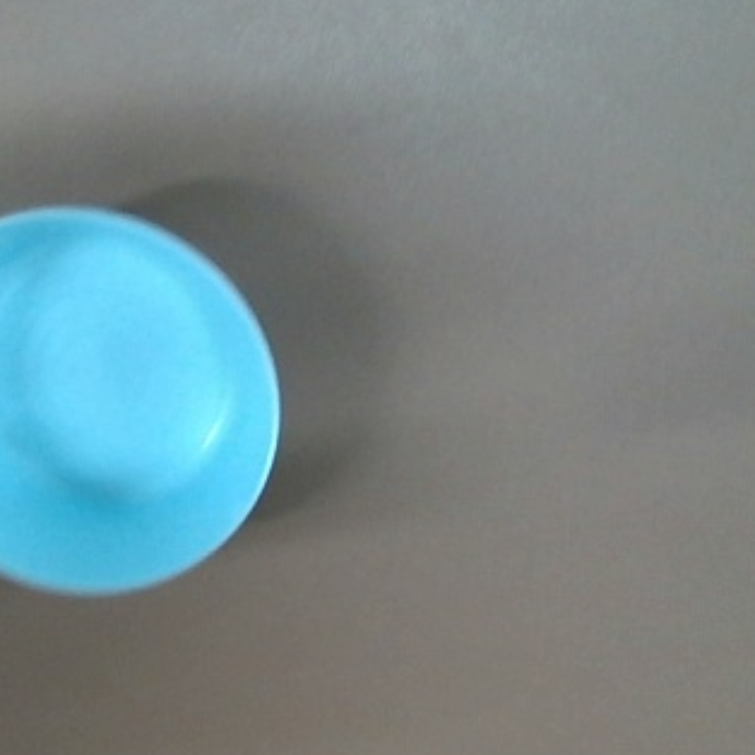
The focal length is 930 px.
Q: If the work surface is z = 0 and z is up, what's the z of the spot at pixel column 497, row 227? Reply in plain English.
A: Measured up from the work surface, the spot at pixel column 497, row 227 is at 0 millimeters.
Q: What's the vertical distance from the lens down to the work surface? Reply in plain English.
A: The lens's height over the work surface is 310 millimeters.
